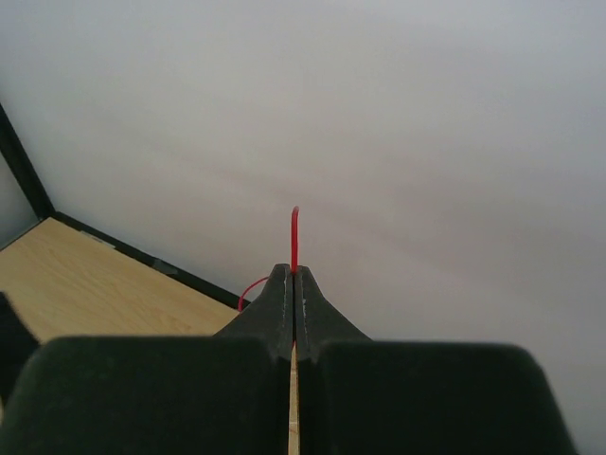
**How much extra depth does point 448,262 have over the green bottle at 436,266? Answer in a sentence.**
The camera can't see the green bottle from here.

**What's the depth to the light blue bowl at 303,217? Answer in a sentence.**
There isn't a light blue bowl in this view.

